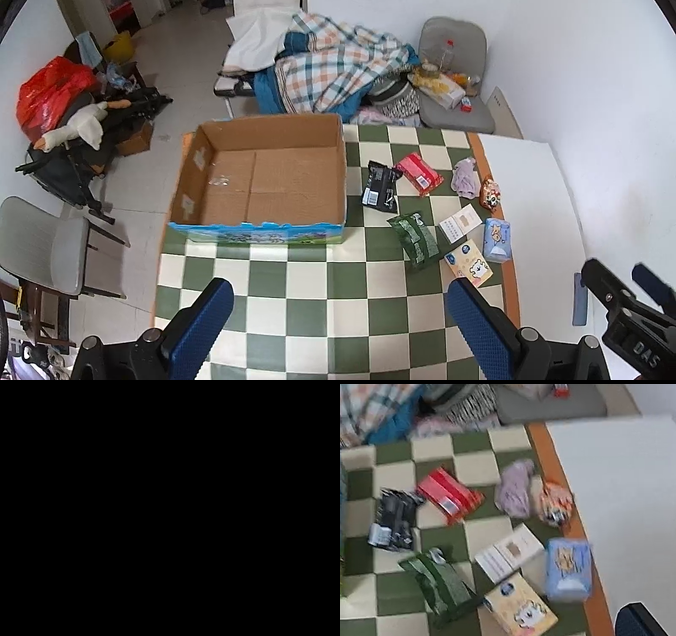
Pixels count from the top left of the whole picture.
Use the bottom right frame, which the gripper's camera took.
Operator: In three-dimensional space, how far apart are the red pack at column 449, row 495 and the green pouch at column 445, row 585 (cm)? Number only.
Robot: 17.1
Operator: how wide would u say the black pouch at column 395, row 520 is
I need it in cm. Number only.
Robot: 7.5
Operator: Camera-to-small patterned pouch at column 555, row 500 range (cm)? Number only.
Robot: 58.7
